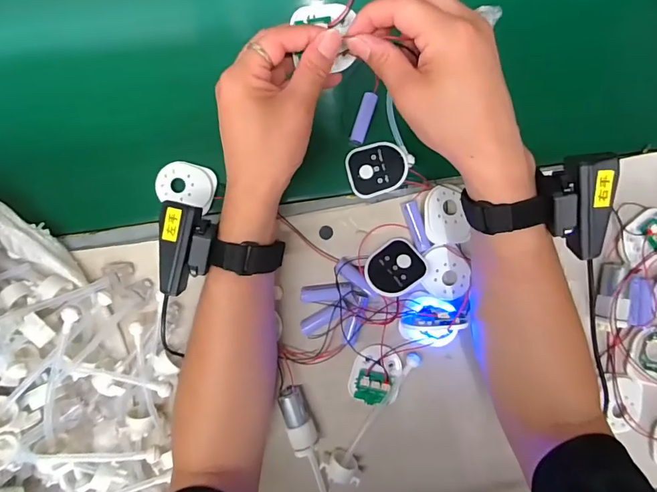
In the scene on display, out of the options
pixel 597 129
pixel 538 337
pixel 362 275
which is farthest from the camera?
pixel 597 129

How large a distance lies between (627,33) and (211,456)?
787 millimetres

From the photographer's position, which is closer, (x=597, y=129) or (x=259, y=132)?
(x=259, y=132)

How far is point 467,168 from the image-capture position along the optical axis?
28.0cm

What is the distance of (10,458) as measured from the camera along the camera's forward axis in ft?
1.08

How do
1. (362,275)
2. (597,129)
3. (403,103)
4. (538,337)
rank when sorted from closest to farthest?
(403,103) → (538,337) → (362,275) → (597,129)

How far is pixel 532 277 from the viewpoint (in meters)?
0.30

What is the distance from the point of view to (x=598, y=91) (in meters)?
0.67

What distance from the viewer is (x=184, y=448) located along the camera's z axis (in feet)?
1.06

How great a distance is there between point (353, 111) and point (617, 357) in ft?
1.18

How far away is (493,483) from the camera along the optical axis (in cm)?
41.9

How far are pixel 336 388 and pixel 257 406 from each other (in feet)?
0.33

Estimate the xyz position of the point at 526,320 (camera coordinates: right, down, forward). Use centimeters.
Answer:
(15.4, 5.8, 31.3)

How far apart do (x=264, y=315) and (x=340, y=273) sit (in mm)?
84

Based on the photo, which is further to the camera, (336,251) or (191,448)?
(336,251)

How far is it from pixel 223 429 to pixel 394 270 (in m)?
0.20

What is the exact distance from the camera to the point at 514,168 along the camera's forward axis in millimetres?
271

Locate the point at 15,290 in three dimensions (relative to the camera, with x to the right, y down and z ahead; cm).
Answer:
(-28.8, 4.1, 37.0)

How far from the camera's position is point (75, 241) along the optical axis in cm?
39.9

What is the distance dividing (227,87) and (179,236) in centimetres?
11.3

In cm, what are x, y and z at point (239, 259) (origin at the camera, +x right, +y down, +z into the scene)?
(-6.7, 1.0, 30.4)

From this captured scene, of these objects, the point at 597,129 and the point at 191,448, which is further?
the point at 597,129

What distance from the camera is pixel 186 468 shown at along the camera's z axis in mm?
320
